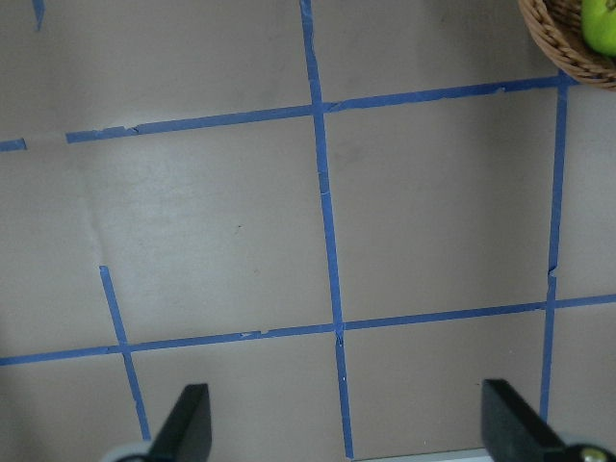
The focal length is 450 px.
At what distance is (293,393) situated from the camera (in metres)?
0.533

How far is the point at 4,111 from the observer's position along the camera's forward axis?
42.8 centimetres

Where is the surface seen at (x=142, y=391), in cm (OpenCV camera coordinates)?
(-19.6, 18.8, 52.8)

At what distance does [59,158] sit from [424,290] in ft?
1.318

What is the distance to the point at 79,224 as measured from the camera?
0.464m

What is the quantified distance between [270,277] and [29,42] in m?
0.320

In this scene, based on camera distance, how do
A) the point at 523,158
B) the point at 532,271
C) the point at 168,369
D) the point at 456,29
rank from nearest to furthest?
1. the point at 456,29
2. the point at 523,158
3. the point at 532,271
4. the point at 168,369

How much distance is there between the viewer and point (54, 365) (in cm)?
51.7

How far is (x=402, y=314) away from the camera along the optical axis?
0.501 metres

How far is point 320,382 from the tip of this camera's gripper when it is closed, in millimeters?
387

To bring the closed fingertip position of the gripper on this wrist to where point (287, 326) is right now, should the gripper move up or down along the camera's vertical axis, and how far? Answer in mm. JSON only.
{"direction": "down", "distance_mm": 48}

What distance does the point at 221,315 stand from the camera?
498 millimetres

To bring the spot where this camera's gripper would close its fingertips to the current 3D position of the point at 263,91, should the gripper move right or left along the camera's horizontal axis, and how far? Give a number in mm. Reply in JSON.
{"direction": "left", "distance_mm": 56}

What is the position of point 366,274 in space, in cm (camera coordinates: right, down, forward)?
(6.2, 4.6, 48.5)

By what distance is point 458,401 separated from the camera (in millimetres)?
540

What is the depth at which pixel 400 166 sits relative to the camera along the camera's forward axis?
44.7 centimetres

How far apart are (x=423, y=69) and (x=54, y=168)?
373mm

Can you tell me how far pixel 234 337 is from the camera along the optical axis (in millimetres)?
508

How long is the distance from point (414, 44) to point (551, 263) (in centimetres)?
27.3

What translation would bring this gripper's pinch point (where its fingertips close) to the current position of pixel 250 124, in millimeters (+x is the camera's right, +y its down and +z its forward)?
(-69, -162, 272)

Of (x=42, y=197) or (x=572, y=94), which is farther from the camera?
(x=42, y=197)

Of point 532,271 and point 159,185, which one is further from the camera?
point 532,271

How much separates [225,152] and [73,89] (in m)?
0.153

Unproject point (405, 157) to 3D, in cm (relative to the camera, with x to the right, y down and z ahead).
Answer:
(9.6, -7.5, 44.4)

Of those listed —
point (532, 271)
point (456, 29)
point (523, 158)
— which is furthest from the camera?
point (532, 271)

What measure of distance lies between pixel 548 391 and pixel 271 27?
20.22 inches

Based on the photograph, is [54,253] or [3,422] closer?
[54,253]
